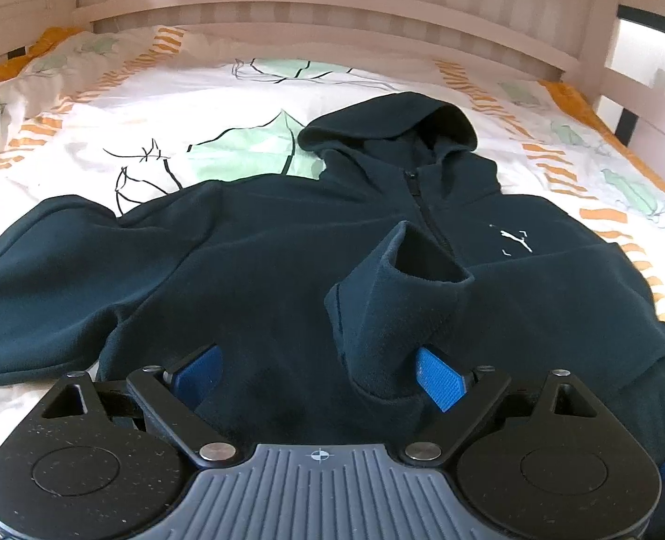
Question: I need the actual distance from the point at (586, 134) to the point at (213, 451), not the on-screen one.
[a] 68.6 centimetres [b] 96.9 centimetres
Answer: [b]

Question: What's the spatial distance between the point at (395, 220) and the point at (283, 195)?
[a] 9.1 centimetres [b] 18.4 centimetres
Answer: [a]

Question: Checking: how far is the point at (197, 108) from my camera right now?
[a] 41.8 centimetres [b] 59.3 centimetres [c] 29.4 centimetres [d] 84.3 centimetres
Answer: [a]

Question: Please tell me whether the point at (243, 138) or the point at (395, 220) is farther from the camera.
[a] the point at (243, 138) [b] the point at (395, 220)
Answer: [a]

Question: Could you figure out which of the point at (586, 134) and the point at (283, 195) is farther away?
[a] the point at (586, 134) [b] the point at (283, 195)
Answer: [a]

